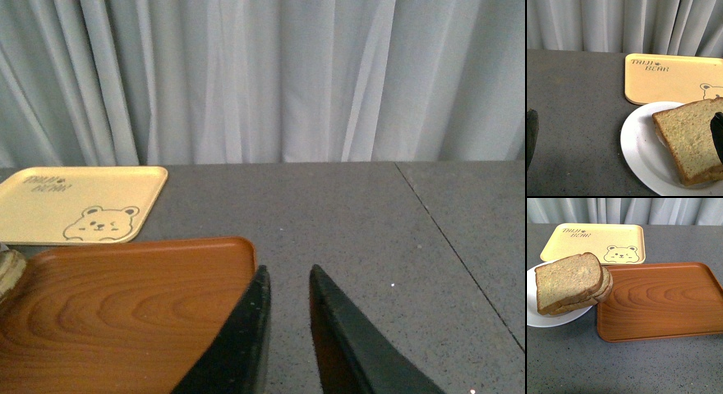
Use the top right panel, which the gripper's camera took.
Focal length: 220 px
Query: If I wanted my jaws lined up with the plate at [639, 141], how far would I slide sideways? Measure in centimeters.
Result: 5.3 centimeters right
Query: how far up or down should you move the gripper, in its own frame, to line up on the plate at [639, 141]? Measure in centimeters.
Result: 22.1 centimeters down
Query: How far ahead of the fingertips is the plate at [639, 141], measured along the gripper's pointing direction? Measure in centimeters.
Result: 18.5 centimeters
